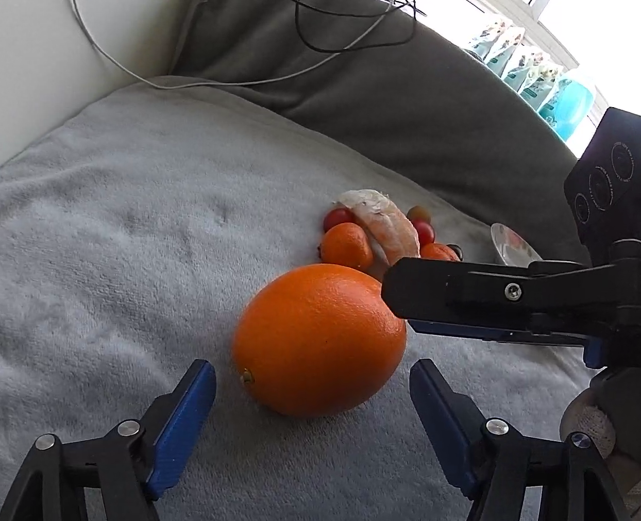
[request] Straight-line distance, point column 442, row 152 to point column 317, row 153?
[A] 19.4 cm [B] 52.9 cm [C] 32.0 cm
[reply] A
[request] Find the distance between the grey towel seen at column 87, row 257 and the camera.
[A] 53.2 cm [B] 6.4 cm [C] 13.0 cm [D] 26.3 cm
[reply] C
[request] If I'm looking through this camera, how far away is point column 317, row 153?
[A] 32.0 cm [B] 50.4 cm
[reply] A
